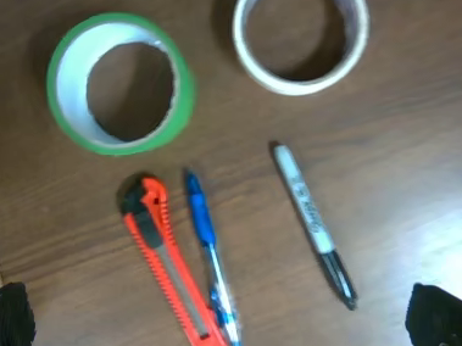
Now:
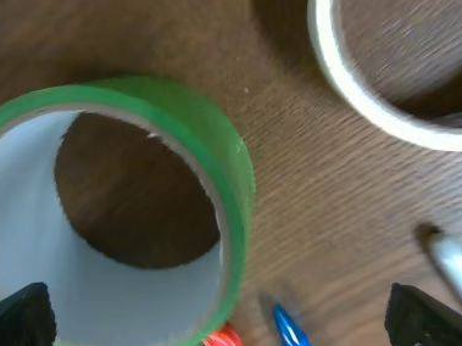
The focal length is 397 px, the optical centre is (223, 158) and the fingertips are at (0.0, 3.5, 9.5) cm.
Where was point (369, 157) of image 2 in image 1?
[253, 100]
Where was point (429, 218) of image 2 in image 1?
[277, 138]
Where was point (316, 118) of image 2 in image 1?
[231, 78]
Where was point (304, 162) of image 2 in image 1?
[220, 97]
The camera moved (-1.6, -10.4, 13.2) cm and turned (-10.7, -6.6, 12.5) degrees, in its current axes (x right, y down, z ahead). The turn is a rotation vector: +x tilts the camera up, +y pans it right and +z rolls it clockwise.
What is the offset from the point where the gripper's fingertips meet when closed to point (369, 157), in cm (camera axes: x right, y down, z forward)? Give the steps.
Same point in image 1: (253, 100)
Lens distortion: small
Corrected for the turn = (253, 100) rotated by (10.7, 6.6, -12.5) degrees = (279, 10)
Parallax in y = 10 - 157 = -147 px
Pixels from centre = 10 - 158 = -148 px
Depth = (focal length × move down - pixels from centre × move ahead) / parallax = (397 × (-10.4) - (-148) × 13.2) / (-147) = (-4128.8 - (-1953.6)) / (-147) = -2175.2 / (-147) = 14.8 cm
Right of the camera = (x - centre x) × depth / focal length = (369 - 223) × 14.8 / 397 = 5.4 cm
Down from the camera = (y - centre y) × depth / focal length = (157 - 158) × 14.8 / 397 = 0.0 cm
Offset = (right, down, depth) - fingertips = (5.4, 0.0, 14.8) - (0.0, 3.5, 9.5) = (5.4, -3.5, 5.3) cm
If I closed now, would that point be between the fingertips? no
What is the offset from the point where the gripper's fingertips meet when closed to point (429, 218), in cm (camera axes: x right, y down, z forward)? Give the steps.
Same point in image 1: (277, 138)
Lens distortion: small
Corrected for the turn = (277, 138) rotated by (10.7, 6.6, -12.5) degrees = (312, 44)
Parallax in y = 44 - 218 = -174 px
Pixels from centre = 44 - 158 = -114 px
Depth = (focal length × move down - pixels from centre × move ahead) / parallax = (397 × (-10.4) - (-114) × 13.2) / (-174) = (-4128.8 - (-1504.8)) / (-174) = -2624 / (-174) = 15.1 cm
Right of the camera = (x - centre x) × depth / focal length = (429 - 223) × 15.1 / 397 = 7.8 cm
Down from the camera = (y - centre y) × depth / focal length = (218 - 158) × 15.1 / 397 = 2.3 cm
Offset = (right, down, depth) - fingertips = (7.8, 2.3, 15.1) - (0.0, 3.5, 9.5) = (7.8, -1.2, 5.6) cm
If I closed now, would that point be between the fingertips? no
